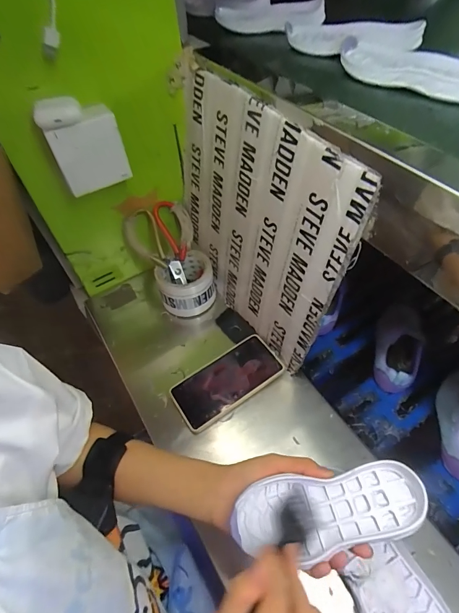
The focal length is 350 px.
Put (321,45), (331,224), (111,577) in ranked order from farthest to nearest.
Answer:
(321,45) → (331,224) → (111,577)

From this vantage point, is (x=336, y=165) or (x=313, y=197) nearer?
(x=336, y=165)

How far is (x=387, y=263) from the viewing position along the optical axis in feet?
2.154

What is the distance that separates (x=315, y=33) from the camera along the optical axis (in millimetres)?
502

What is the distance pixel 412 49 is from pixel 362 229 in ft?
0.957

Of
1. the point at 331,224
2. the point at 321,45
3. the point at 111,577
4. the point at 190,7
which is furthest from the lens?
the point at 190,7

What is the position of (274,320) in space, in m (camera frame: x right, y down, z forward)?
(0.068, 0.021, 0.518)

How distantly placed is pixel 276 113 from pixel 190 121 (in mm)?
189

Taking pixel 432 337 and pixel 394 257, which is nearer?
pixel 394 257

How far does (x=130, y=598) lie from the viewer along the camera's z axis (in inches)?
11.70

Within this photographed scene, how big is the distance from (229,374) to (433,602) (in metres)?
0.341

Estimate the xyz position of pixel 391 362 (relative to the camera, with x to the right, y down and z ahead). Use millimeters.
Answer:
(254, 88, 542)

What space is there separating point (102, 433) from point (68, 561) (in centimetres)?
14.4

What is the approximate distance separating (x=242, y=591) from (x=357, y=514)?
0.421 feet

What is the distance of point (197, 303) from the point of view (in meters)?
0.605

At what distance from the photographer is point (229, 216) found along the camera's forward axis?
0.519 m

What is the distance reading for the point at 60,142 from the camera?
418 millimetres

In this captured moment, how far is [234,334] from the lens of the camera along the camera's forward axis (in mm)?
598

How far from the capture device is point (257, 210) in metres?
0.453

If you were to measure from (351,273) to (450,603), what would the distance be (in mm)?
488

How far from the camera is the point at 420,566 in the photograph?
15.31 inches

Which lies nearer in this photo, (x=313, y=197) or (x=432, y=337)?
(x=313, y=197)

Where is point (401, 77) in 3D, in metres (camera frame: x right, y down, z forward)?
(0.188, -0.250, 0.378)
